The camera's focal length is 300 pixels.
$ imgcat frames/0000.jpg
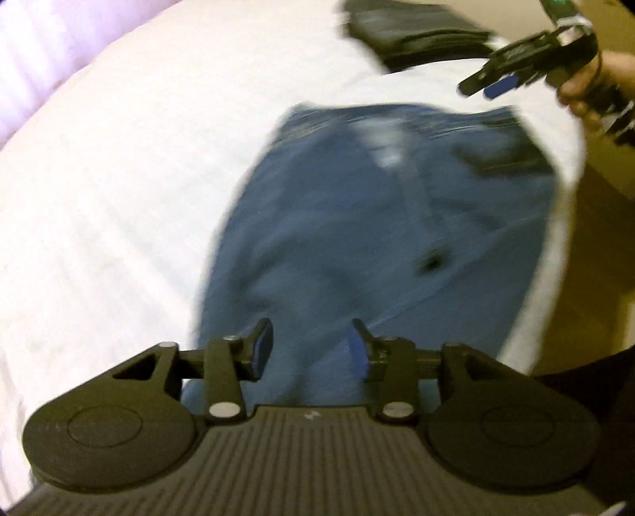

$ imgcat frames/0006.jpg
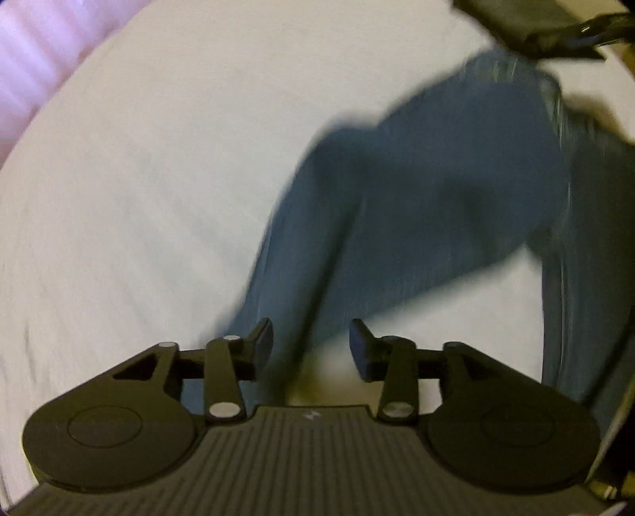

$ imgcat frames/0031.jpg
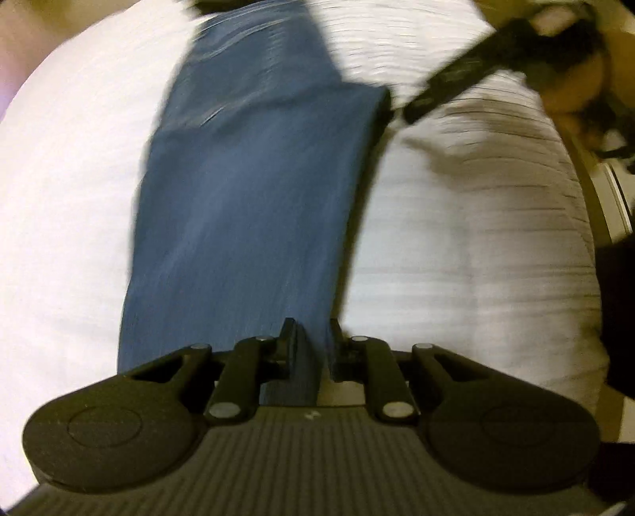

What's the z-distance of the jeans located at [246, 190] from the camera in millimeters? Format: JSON {"result_mm": 196}
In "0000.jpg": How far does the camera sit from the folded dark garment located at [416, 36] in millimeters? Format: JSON {"result_mm": 464}
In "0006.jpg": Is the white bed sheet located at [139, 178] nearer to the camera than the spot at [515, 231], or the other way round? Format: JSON {"result": "spot at [515, 231]"}
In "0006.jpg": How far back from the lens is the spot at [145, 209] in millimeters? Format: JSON {"result_mm": 329}
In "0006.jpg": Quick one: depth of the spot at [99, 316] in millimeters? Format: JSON {"result_mm": 295}
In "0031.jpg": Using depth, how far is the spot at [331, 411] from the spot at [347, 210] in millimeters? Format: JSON {"result_mm": 138}
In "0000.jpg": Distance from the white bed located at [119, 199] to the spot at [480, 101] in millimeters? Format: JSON {"result_mm": 662}
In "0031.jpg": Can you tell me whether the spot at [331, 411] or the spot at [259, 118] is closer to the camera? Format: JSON {"result": "spot at [331, 411]"}
